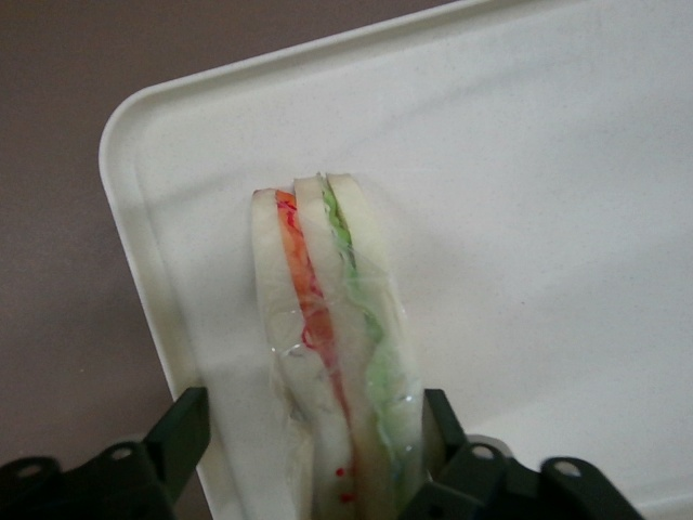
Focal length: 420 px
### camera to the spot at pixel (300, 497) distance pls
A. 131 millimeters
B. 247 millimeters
A. 131 millimeters

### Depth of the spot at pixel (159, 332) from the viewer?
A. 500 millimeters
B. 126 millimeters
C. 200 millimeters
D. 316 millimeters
C. 200 millimeters

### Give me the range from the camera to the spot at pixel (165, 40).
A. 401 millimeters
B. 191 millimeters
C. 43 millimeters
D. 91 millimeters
B. 191 millimeters

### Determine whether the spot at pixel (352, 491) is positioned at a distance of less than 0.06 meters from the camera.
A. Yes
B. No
B. No

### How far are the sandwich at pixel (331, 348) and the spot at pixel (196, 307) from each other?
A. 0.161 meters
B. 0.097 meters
B. 0.097 meters

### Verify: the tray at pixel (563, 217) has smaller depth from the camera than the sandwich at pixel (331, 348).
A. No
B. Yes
A. No

